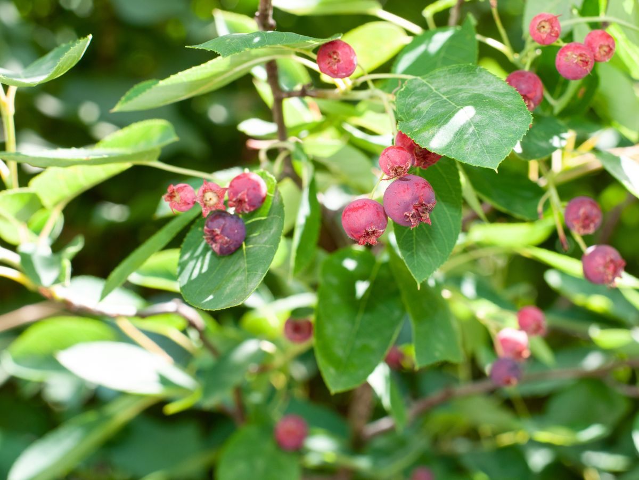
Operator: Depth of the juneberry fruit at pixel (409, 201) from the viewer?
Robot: 188 millimetres.
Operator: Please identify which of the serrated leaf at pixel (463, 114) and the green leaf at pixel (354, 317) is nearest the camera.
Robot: The serrated leaf.
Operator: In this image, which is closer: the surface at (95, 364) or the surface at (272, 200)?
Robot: The surface at (272, 200).
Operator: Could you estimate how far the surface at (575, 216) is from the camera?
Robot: 234 millimetres.
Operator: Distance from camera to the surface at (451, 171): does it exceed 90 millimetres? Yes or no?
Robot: Yes.
